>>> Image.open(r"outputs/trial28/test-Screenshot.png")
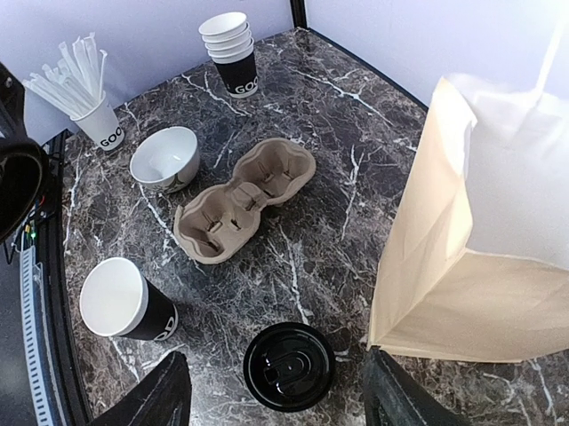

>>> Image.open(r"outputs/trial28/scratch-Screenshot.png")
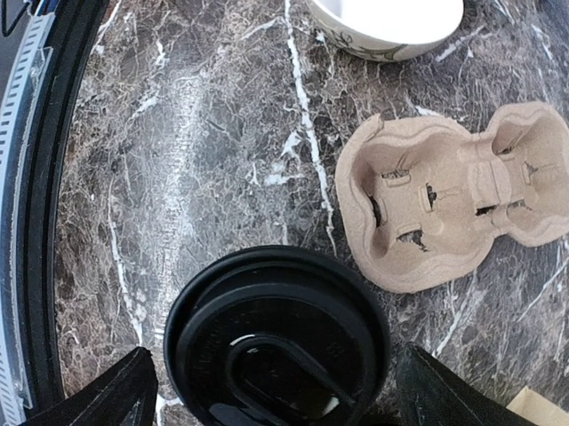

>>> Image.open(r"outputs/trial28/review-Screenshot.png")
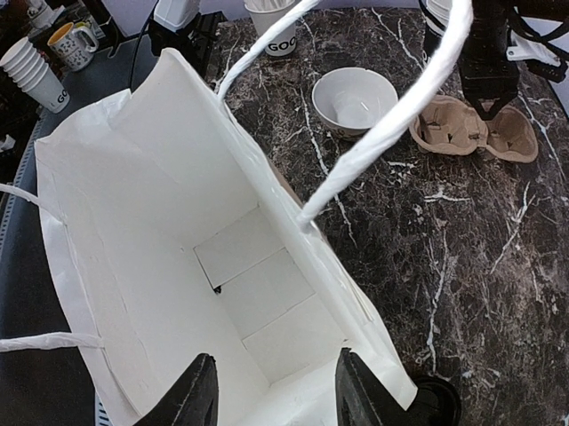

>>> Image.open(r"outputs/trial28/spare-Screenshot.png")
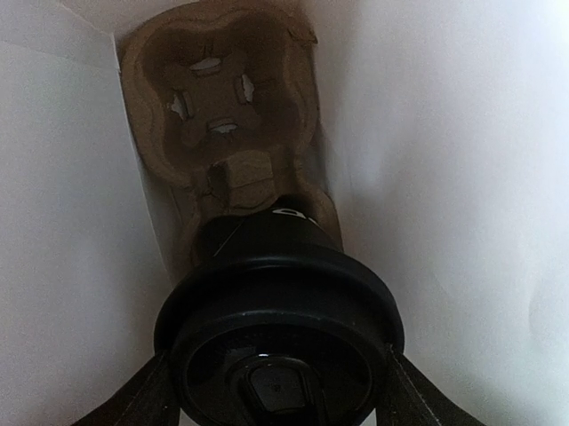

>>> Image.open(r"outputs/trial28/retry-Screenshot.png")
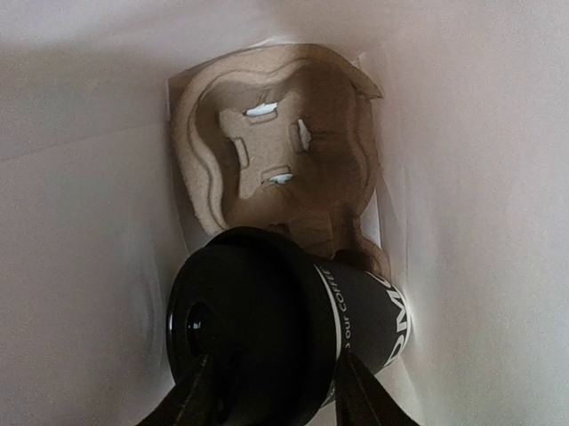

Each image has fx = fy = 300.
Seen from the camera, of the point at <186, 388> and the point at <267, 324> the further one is the point at <267, 324>.
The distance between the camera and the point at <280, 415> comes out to 8.9 centimetres.
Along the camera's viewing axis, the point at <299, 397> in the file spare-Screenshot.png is 8.0 centimetres out.
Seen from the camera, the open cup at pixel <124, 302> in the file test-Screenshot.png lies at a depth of 27.4 centimetres.
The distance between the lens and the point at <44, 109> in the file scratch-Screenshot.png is 23.1 centimetres.
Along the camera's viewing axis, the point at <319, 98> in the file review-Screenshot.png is 40.0 centimetres out.
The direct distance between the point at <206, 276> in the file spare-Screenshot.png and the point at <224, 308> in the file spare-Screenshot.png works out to 1.4 centimetres.
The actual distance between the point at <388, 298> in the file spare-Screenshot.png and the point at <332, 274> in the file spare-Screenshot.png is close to 2.1 centimetres.
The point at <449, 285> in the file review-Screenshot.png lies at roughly 33.0 centimetres from the camera.
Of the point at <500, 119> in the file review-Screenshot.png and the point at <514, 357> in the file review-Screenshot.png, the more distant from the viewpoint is the point at <500, 119> in the file review-Screenshot.png.
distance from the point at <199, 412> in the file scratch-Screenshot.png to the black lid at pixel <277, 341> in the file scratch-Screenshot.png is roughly 4.8 centimetres
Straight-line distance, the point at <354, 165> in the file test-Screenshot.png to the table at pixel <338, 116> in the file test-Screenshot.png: 11.8 centimetres.
